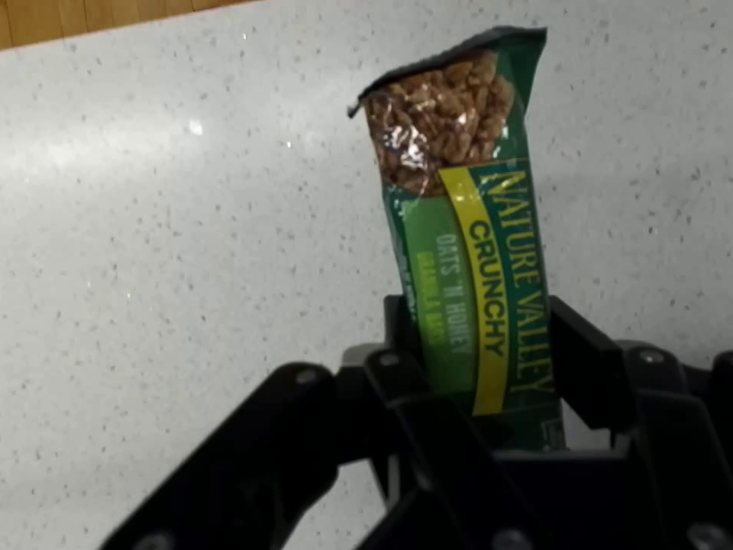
What's the depth of the green packet @ x=467, y=253 in this frame?
Roughly 0.143 metres from the viewpoint.
Is it the case that point x=642, y=95 lies farther from the camera than point x=421, y=239? Answer yes or no.
Yes.
Depth reading at point x=410, y=102?
It's about 0.141 metres away.
Guess how far point x=189, y=400 is from the lens.
Depth: 0.286 metres.
Would point x=451, y=204 be farther from the viewpoint than point x=28, y=147? Answer yes or no.
No.
How far into the scene is point x=720, y=253, counting from the camera?
Roughly 0.249 metres.
What's the 3D distance point x=642, y=95 to the green packet @ x=467, y=253?
I'd say 0.163 metres.
